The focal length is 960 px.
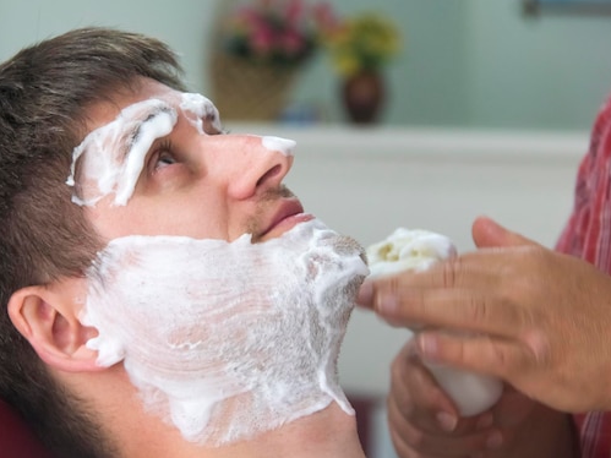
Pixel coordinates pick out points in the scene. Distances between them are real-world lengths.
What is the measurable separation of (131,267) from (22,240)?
142mm

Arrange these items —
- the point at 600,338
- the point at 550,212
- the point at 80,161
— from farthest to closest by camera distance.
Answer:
the point at 550,212
the point at 80,161
the point at 600,338

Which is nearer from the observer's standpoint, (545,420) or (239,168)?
(239,168)

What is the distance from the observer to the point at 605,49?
3991 millimetres

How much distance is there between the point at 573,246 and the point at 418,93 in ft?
9.20

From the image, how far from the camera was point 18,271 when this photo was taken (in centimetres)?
115

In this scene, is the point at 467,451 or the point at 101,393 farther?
the point at 467,451

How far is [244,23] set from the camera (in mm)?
3497

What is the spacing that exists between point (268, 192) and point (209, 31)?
2534mm

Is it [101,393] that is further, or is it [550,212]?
[550,212]

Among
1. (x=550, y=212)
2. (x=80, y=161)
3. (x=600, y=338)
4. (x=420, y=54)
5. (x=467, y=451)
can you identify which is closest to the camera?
(x=600, y=338)

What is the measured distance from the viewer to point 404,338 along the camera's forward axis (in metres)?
3.14

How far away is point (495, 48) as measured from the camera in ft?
13.5

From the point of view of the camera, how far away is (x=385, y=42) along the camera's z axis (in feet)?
11.5

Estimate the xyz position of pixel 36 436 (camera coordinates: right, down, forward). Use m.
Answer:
(-0.34, 0.26, 1.22)

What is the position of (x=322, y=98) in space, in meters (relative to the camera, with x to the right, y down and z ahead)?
(0.07, -0.54, 3.98)

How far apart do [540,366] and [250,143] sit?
44 centimetres

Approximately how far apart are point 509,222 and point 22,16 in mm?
1635

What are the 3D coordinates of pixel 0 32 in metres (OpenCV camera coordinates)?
(-0.90, -0.58, 2.81)

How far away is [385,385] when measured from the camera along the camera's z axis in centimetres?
322

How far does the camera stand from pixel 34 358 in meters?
1.19

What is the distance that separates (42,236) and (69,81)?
0.20 meters

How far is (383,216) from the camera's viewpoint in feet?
10.5
